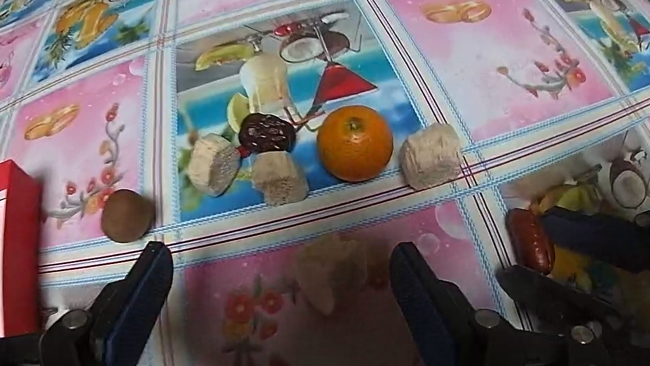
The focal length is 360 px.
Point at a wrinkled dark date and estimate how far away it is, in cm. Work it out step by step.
Location: (267, 133)
Edges: (238, 136), (297, 130)
Span in the image = √((297 - 238)² + (136 - 130)²) = 59 px
Real span ≈ 2.7 cm
Distance = focal length × real span / span in the image = 360 × 2.7 / 59 = 16.5 cm
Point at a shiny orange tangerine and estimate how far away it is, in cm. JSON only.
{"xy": [354, 143], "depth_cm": 13.9}
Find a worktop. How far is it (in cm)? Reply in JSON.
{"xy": [507, 60], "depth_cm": 18.0}
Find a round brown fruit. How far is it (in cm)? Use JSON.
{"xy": [127, 215], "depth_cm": 14.6}
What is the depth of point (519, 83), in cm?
16.9
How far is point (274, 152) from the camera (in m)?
0.15
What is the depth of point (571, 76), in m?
0.17
